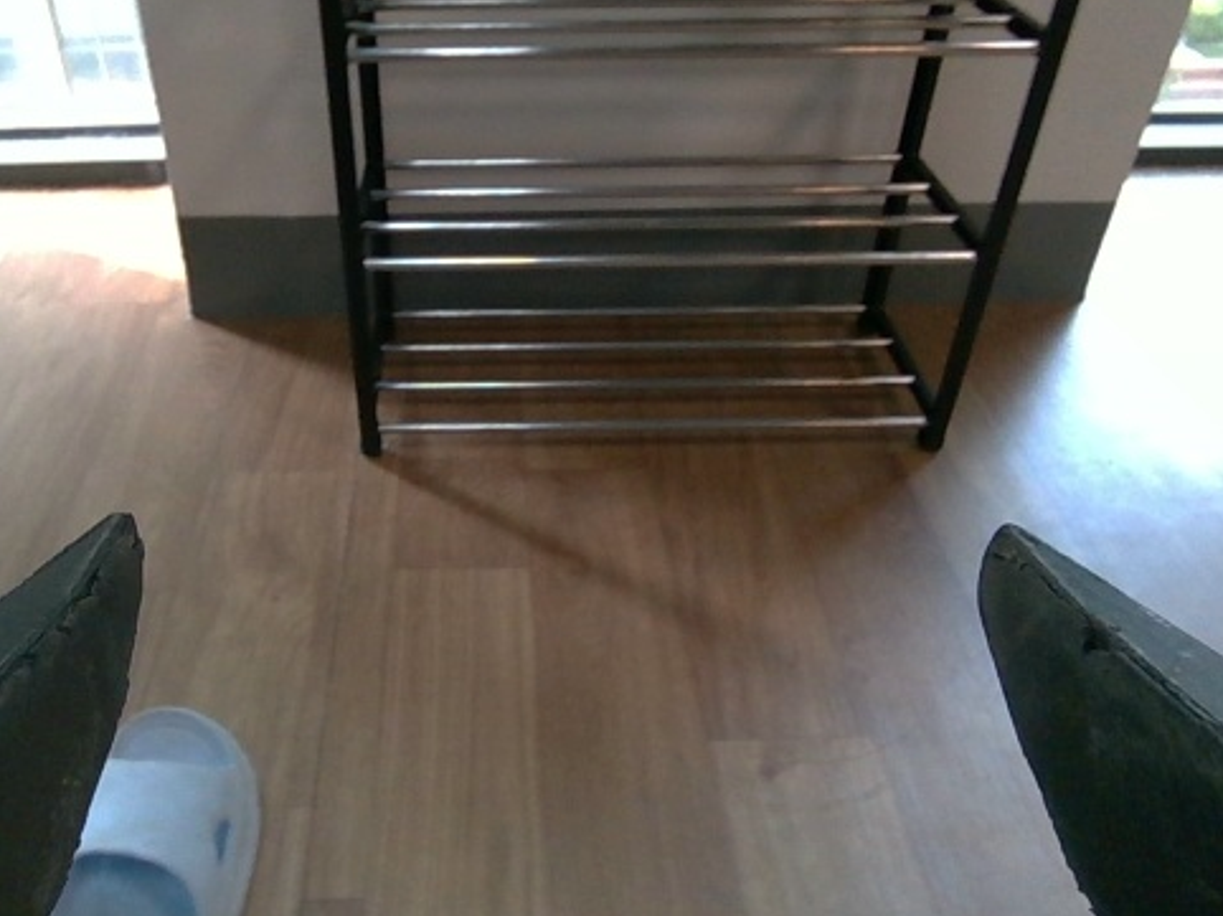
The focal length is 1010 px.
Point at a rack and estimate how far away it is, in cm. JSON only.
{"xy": [470, 343], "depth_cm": 103.7}
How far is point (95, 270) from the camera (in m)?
1.156
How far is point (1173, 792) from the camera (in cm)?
7.4
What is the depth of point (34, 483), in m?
0.840
